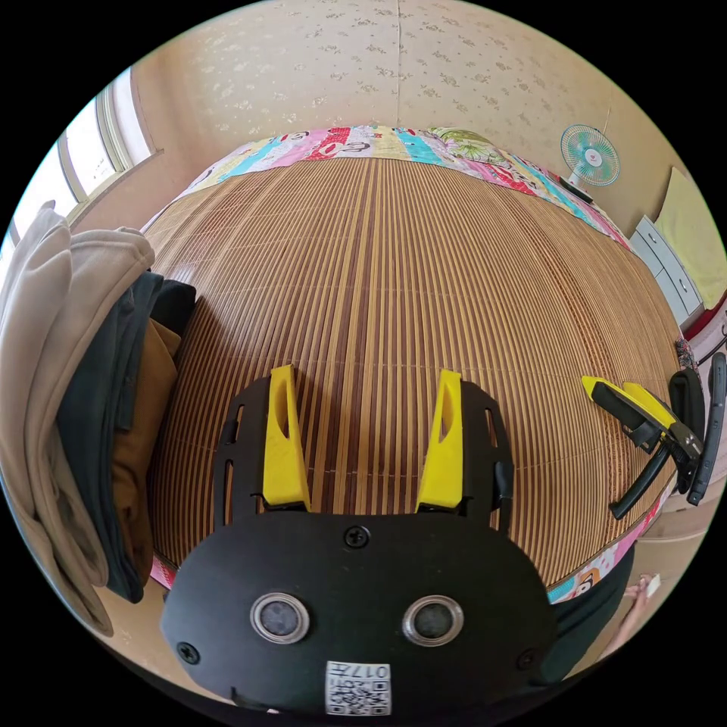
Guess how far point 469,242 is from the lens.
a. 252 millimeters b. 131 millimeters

a.

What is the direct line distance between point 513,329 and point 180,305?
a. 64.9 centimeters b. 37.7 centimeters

b.

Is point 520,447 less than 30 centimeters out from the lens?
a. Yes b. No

a.

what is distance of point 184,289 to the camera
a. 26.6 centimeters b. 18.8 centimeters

b.

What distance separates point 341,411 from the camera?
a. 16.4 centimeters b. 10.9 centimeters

a.

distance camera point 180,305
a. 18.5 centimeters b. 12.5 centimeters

a.

